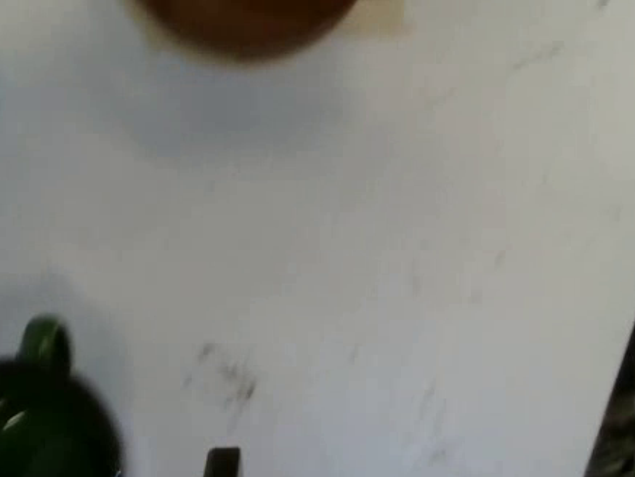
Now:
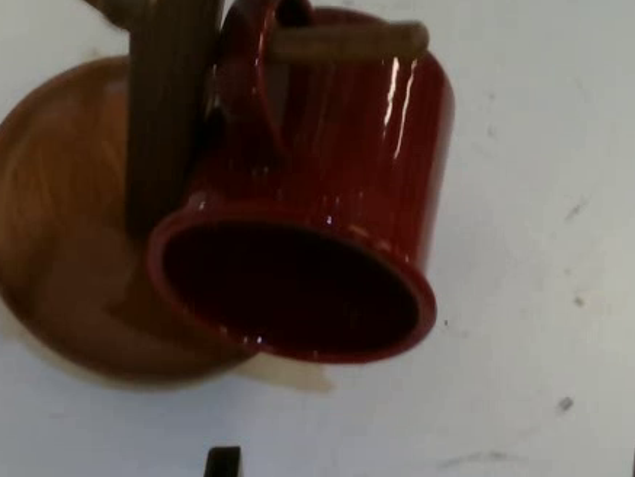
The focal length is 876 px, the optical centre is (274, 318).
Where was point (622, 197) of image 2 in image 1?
out of view
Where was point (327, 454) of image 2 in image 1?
[418, 84]
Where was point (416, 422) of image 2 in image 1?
[483, 46]
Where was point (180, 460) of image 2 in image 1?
[308, 111]
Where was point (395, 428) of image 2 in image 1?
[468, 54]
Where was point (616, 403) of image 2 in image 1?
out of view
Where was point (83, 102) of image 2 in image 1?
out of view
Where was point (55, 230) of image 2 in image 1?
out of view
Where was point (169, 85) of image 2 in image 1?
out of view
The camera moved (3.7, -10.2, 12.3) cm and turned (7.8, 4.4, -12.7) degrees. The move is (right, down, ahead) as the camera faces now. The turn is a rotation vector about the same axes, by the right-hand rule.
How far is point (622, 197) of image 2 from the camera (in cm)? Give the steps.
In image 1: out of view, so can't triangulate
Depth by eye ≈ 43.3 cm
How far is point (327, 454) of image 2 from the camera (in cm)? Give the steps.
In image 1: (418, 84)
Lens distortion: small
With the camera's turn undone = (418, 84) rotated by (-7.8, -4.4, 12.7) degrees = (381, 237)
Parallax in y = 237 - 454 = -217 px
Pixels from centre = 237 - 318 = -81 px
Depth = (focal length · move down - pixels from centre · move ahead) / parallax = (876 · (-10.2) - (-81) · 12.3) / (-217) = (-8935.2 - (-996.3)) / (-217) = -7938.9 / (-217) = 36.6 cm
